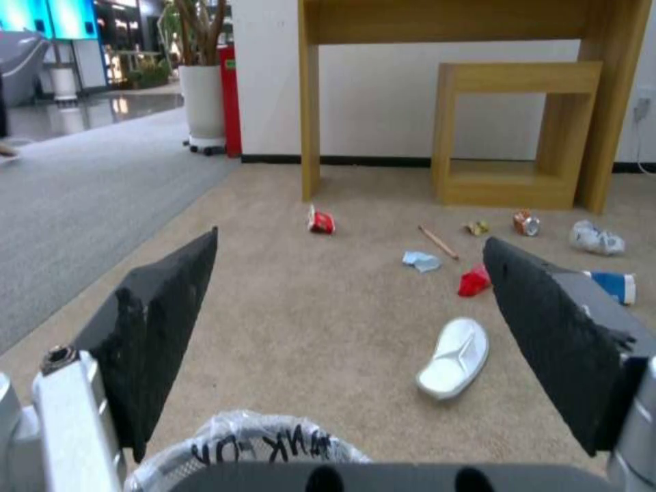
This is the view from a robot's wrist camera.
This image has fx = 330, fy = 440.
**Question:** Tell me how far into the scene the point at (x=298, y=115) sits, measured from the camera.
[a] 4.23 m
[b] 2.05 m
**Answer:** b

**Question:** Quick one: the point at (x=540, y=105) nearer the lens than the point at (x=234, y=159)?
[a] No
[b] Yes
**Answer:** b

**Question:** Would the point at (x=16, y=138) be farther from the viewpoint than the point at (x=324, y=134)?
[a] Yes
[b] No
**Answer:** a

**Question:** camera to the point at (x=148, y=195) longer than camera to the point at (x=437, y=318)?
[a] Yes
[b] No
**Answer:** a

